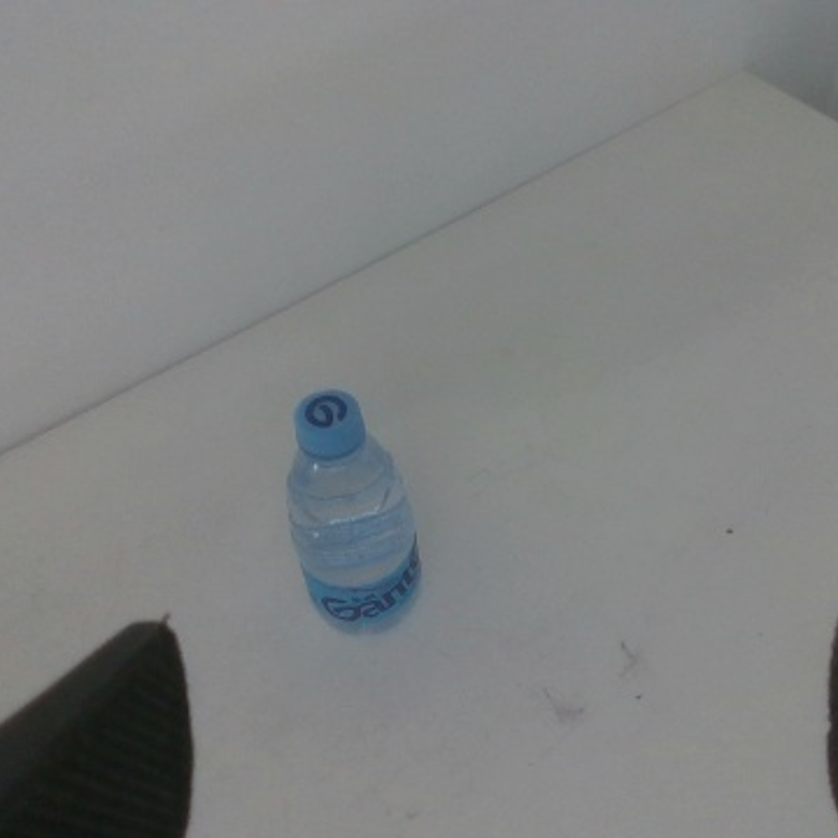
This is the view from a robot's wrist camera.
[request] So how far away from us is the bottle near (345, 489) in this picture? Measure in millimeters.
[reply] 513 millimeters.
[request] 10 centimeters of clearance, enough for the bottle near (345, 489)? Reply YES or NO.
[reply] YES.
